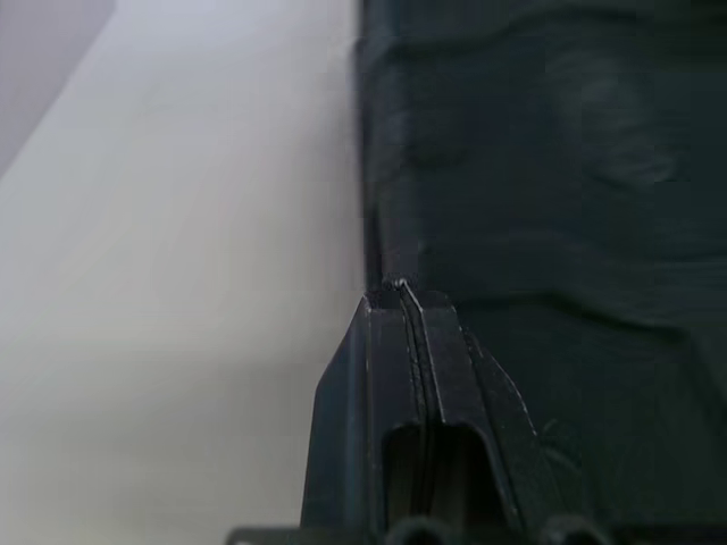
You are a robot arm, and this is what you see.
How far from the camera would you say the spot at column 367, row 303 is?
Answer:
75 mm
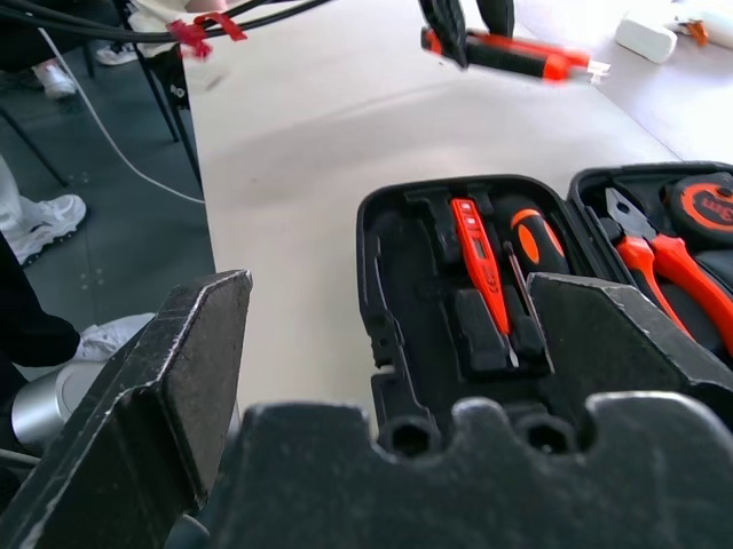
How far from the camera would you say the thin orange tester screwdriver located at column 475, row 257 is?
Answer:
272 mm
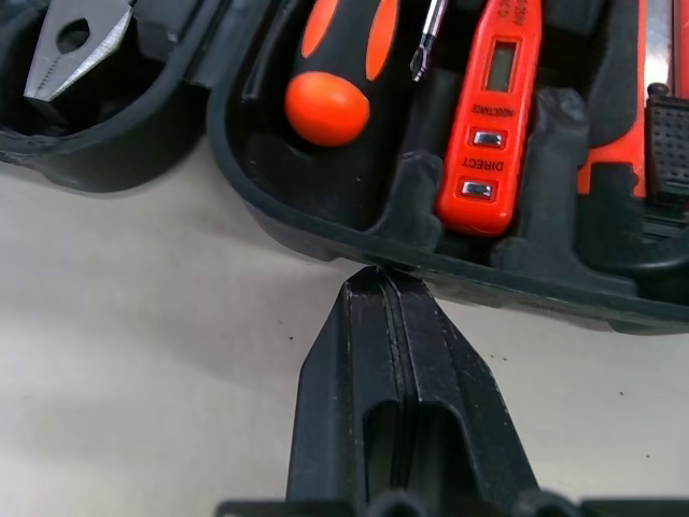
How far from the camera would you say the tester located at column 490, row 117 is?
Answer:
100 mm
